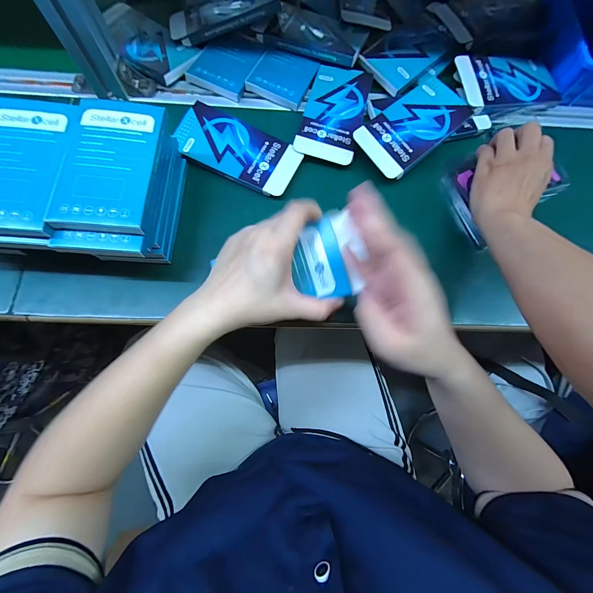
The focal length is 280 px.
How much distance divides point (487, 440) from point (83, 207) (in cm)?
41.5

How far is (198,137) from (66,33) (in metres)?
0.162

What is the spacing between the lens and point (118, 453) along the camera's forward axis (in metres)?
0.252

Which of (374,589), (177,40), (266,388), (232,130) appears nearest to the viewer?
(374,589)

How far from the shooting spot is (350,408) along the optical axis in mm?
470

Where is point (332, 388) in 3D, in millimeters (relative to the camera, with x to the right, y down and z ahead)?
(63, 162, 486)

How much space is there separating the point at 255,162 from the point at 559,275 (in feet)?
1.046

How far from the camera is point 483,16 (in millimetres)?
397

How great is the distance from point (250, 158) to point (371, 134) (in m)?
0.154

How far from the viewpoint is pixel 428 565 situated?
0.182 m

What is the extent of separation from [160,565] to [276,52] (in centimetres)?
57.5

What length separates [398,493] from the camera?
9.43 inches

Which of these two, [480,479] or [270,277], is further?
[480,479]

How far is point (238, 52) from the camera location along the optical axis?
38.7 centimetres

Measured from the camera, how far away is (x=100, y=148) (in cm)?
25.5

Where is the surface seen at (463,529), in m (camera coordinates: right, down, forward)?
(0.126, 0.176, 0.207)

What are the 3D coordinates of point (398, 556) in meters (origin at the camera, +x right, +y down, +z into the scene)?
(0.070, 0.178, 0.189)

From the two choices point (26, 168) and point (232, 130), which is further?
point (232, 130)

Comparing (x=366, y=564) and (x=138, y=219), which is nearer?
(x=366, y=564)

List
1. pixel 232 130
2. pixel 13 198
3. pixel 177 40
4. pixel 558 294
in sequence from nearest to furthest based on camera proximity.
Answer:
pixel 558 294
pixel 13 198
pixel 232 130
pixel 177 40

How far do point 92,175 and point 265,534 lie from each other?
33.8 centimetres

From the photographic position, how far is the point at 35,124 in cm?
25.5

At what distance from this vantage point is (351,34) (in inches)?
15.81
